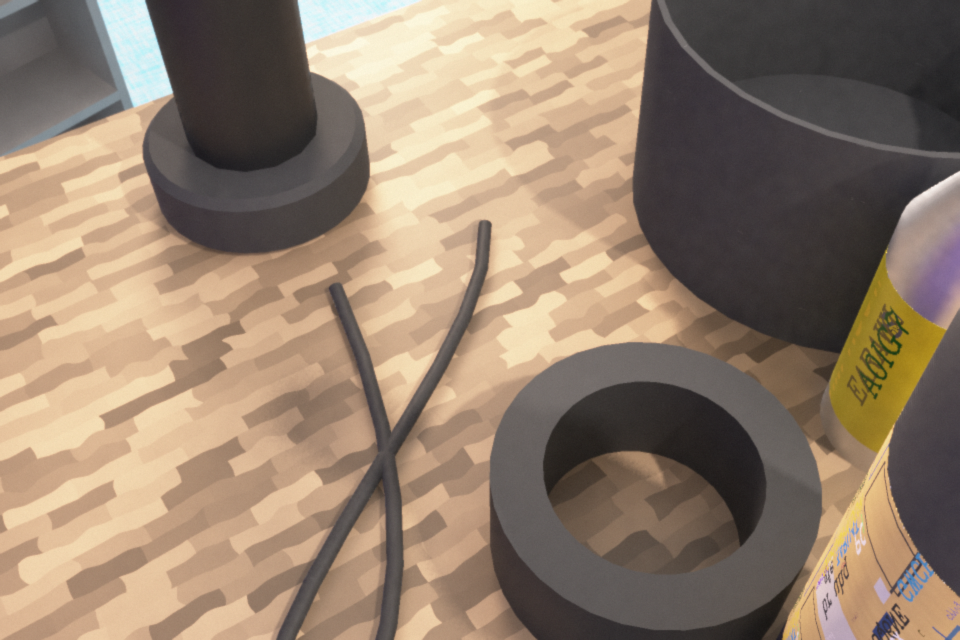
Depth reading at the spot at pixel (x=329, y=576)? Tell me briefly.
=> 38cm from the camera.
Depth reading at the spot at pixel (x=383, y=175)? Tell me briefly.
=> 51cm from the camera.
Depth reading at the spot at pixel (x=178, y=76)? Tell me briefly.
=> 43cm from the camera.
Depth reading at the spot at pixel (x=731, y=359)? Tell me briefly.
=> 44cm from the camera.
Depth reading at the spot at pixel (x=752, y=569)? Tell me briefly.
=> 32cm from the camera.
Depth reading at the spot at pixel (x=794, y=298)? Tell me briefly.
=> 42cm from the camera.
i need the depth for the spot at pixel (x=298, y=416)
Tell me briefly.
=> Somewhere near 42cm.
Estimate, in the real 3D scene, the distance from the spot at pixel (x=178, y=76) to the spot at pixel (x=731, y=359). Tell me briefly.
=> Straight line: 27cm.
